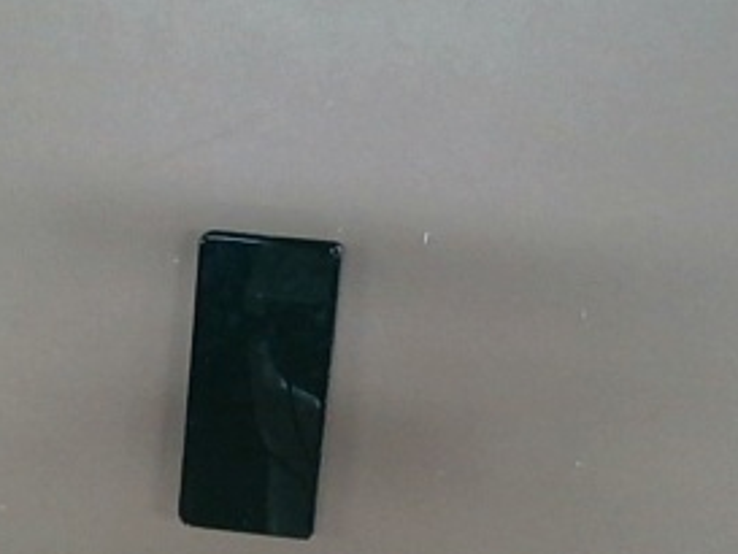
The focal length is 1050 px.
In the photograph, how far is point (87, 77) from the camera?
506mm

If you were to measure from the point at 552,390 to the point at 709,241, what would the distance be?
0.107m

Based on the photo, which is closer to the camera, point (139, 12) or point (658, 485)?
point (139, 12)

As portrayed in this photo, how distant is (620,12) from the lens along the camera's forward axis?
1.684ft

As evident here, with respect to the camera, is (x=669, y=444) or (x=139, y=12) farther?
(x=669, y=444)

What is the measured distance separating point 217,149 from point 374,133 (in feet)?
0.255

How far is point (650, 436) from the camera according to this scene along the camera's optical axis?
1.813ft

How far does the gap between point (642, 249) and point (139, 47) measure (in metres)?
0.268

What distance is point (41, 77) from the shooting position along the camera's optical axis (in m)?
0.505

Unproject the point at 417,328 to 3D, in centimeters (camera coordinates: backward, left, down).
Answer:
(-53.8, -2.4, 2.6)

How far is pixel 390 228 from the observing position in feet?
1.730

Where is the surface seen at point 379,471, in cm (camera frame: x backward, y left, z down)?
(-55.0, -0.5, 10.2)

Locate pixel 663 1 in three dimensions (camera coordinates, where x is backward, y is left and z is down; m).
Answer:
(-0.513, -0.139, -0.131)

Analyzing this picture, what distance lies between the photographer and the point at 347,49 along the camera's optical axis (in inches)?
20.08

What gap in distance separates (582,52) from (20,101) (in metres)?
0.275

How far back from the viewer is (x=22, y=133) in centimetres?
50.9

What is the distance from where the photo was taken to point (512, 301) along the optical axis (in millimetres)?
537

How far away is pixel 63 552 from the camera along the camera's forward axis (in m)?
0.550

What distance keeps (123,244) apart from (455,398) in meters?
0.188

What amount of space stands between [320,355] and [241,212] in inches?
3.24

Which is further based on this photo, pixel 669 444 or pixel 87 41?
pixel 669 444
